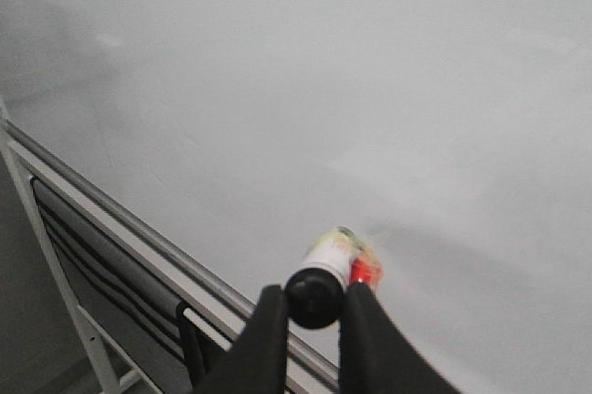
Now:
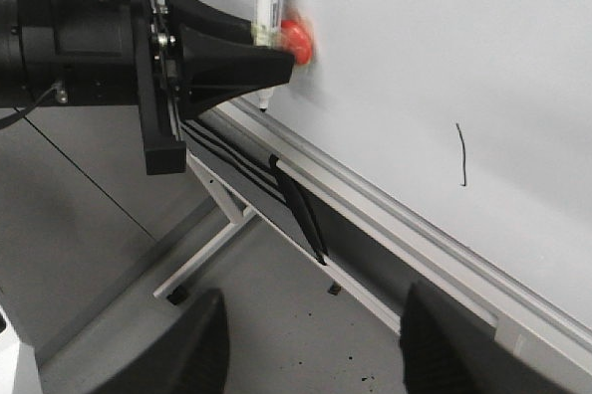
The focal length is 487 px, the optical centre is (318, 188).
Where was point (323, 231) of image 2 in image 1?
out of view
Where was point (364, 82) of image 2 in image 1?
[298, 224]
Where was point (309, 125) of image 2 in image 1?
[233, 267]
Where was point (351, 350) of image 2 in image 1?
out of view
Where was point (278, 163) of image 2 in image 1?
[186, 311]
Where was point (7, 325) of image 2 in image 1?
out of view
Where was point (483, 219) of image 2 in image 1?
hidden
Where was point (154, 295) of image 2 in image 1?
out of view
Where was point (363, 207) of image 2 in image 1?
hidden
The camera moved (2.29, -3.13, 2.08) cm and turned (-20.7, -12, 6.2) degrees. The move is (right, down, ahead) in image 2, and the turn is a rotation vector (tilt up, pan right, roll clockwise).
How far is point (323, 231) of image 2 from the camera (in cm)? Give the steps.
In image 1: out of view, so can't triangulate
Depth by eye ~ 71.7 cm
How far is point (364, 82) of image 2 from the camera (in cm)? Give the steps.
In image 1: (298, 224)
Lens distortion: small
With the camera's turn undone = (298, 224) rotated by (20.7, 12, -6.2) degrees = (397, 39)
Disparity in y = 39 - 82 = -43 px
Pixels from centre = 39 - 188 = -149 px
Depth = (focal length * move down - pixels from centre * move ahead) / disparity = (487 * (-3.13) - (-149) * 2.08) / (-43) = (-1524.31 - (-309.92)) / (-43) = -1214.39 / (-43) = 28.2 cm
